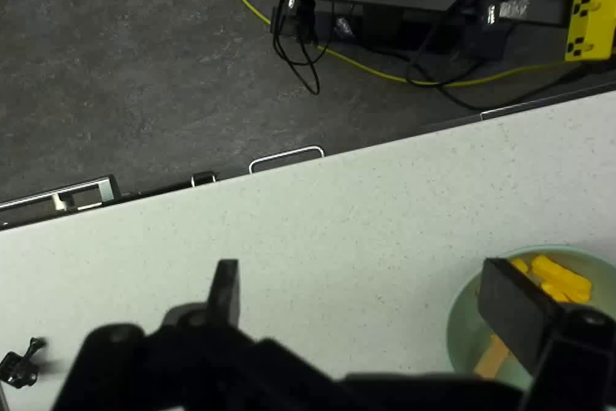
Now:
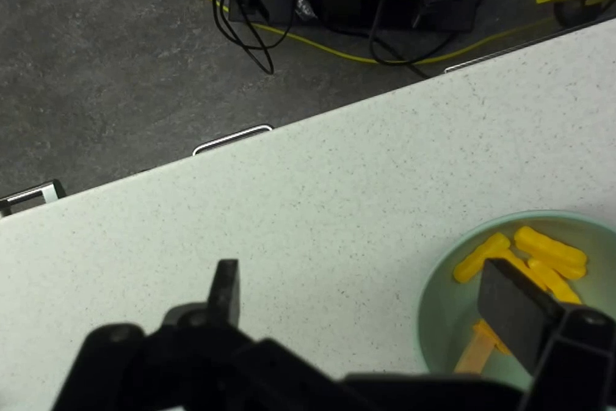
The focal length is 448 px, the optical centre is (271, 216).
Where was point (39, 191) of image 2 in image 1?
[95, 184]
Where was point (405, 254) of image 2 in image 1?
[435, 270]
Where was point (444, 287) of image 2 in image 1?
[469, 301]
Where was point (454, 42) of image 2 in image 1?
[483, 68]
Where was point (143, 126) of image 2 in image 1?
[180, 126]
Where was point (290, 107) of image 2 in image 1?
[321, 117]
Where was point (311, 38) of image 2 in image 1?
[346, 55]
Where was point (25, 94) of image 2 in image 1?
[71, 88]
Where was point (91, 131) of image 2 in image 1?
[130, 127]
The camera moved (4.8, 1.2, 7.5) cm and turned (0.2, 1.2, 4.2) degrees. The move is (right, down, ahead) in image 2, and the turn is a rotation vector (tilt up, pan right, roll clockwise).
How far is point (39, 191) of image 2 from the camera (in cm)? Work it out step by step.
Match in image 1: (95, 184)
Lens distortion: small
Corrected for the turn = (95, 184) rotated by (-0.2, -1.2, -4.2) degrees = (82, 199)
Parallax in x = 82 − 39 = 43 px
Pixels from centre = 82 − 271 = -189 px
Depth = (focal length × move right − pixels from centre × move ahead) ÷ parallax = (448 × 4.8 − (-189) × 7.5) ÷ 43 = (2150.4 − (-1417.5)) ÷ 43 = 3567.9 ÷ 43 = 83.0 cm
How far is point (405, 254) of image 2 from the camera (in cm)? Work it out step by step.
Match in image 1: (435, 270)
Lens distortion: small
Corrected for the turn = (435, 270) rotated by (-0.2, -1.2, -4.2) degrees = (428, 259)
Parallax in x = 428 − 405 = 23 px
Pixels from centre = 428 − 271 = 157 px
Depth = (focal length × move right − pixels from centre × move ahead) ÷ parallax = (448 × 4.8 − 157 × 7.5) ÷ 23 = (2150.4 − 1177.5) ÷ 23 = 972.9 ÷ 23 = 42.3 cm
